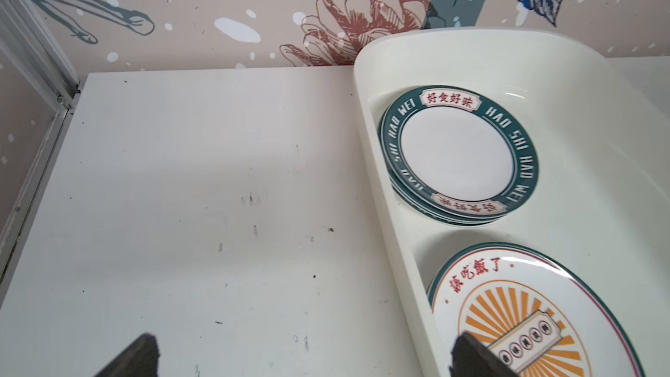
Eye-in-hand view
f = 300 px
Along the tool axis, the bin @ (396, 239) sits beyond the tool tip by 5.1 inches.
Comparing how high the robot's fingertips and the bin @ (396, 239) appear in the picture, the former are lower.
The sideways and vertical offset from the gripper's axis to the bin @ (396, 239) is 2.9 inches to the right and 2.4 inches down.
